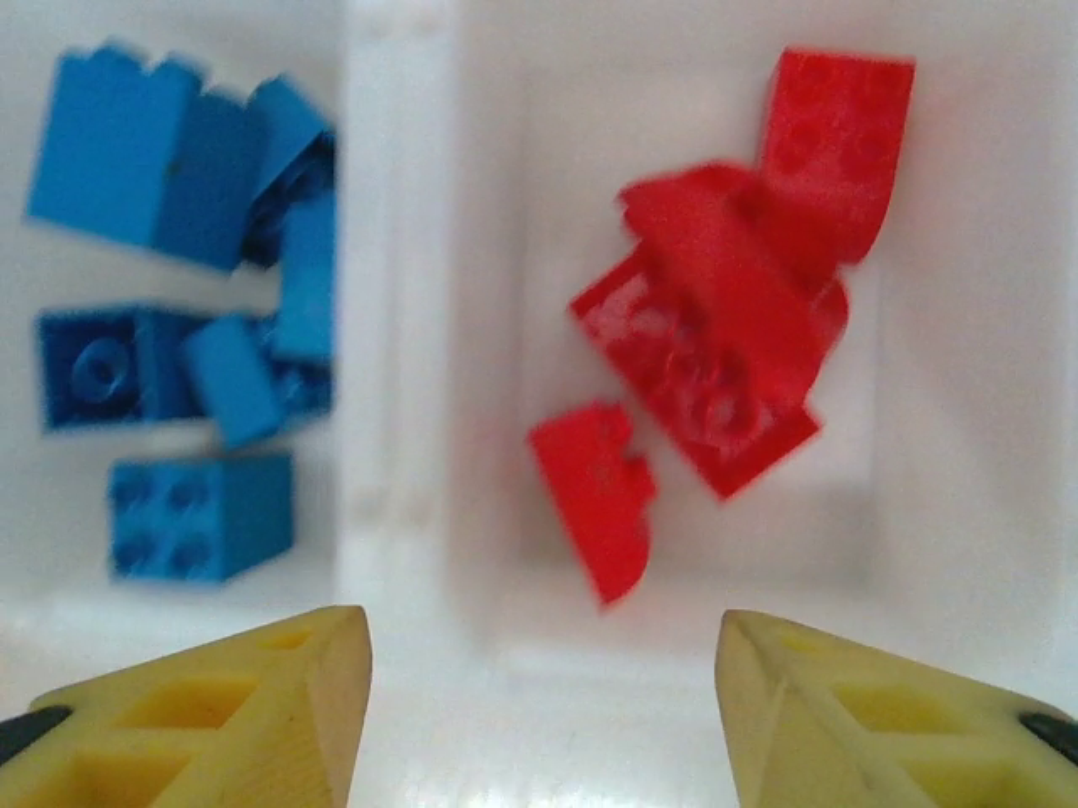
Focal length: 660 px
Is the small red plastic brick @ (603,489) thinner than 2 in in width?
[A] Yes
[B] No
A
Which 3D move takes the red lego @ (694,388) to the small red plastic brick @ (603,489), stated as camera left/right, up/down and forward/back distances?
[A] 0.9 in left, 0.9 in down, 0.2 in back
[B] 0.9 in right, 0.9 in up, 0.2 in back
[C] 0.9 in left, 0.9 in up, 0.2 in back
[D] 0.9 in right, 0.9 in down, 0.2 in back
A
